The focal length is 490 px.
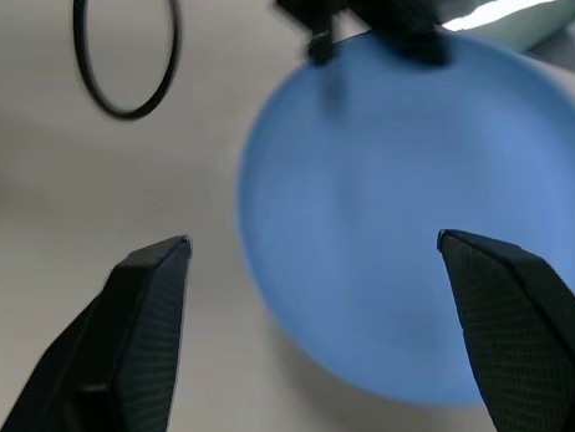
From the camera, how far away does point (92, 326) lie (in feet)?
0.218

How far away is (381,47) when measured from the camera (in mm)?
255

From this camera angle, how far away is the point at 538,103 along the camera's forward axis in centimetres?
25.7

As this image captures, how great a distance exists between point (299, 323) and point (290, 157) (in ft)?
0.272

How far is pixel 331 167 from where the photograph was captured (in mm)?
257

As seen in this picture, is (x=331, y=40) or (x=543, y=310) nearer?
(x=543, y=310)

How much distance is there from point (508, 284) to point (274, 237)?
6.64 inches

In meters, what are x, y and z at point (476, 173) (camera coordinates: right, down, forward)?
(0.099, -0.022, 0.261)

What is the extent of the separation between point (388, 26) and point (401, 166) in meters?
0.071

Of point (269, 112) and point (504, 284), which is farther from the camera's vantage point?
point (269, 112)

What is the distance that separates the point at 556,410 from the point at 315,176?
19.4 centimetres

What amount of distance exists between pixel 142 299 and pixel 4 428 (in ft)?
0.076

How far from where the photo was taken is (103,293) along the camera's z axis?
0.072m

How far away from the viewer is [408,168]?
261mm

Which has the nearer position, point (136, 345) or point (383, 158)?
point (136, 345)

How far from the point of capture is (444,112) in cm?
26.3

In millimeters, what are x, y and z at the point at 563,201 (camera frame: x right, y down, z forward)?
(140, -8, 254)

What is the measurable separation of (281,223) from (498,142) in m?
0.122

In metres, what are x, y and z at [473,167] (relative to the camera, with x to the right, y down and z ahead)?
(0.098, -0.026, 0.261)

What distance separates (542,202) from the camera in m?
0.256

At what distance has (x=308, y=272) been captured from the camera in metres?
0.241
